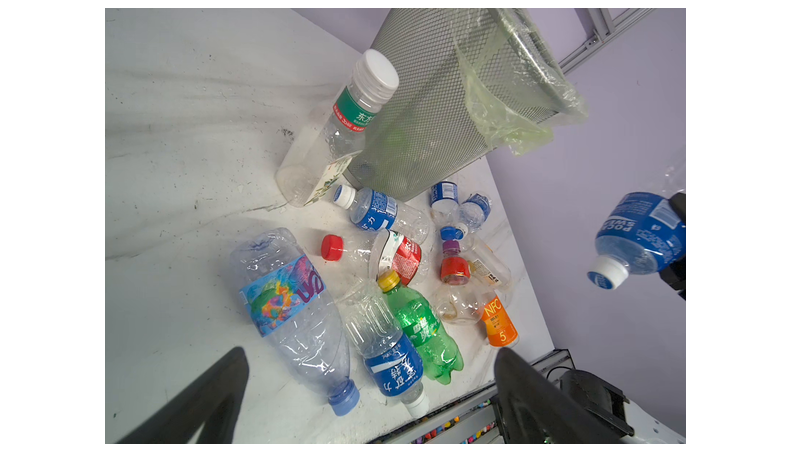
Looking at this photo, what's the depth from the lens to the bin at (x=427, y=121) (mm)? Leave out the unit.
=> 303
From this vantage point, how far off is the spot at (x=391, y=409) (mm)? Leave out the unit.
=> 325
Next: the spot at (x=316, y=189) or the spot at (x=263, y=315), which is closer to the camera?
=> spot at (x=263, y=315)
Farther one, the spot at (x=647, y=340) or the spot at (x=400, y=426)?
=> spot at (x=647, y=340)
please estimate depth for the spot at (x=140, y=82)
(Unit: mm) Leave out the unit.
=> 256
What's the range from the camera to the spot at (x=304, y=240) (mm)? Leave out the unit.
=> 325
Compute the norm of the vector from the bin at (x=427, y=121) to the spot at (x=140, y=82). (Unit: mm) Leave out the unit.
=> 341
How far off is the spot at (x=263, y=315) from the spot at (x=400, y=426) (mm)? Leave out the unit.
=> 238
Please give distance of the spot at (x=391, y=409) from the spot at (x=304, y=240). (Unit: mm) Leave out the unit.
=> 239
